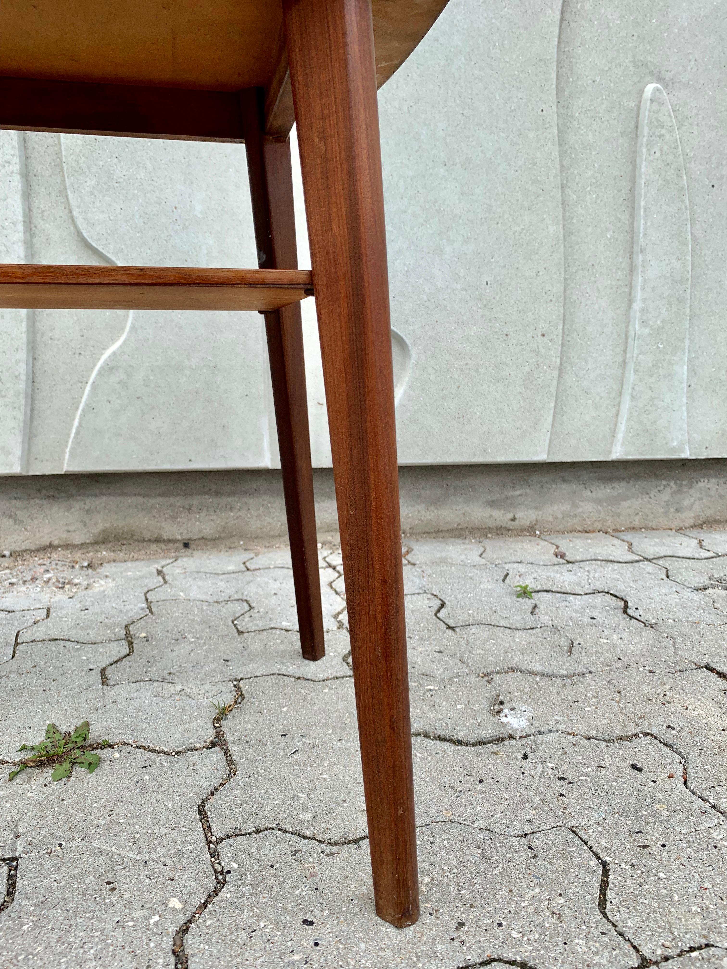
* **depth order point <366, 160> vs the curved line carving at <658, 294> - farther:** the curved line carving at <658, 294>
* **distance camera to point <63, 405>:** 1.2 m
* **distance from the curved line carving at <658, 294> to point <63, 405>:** 0.9 m
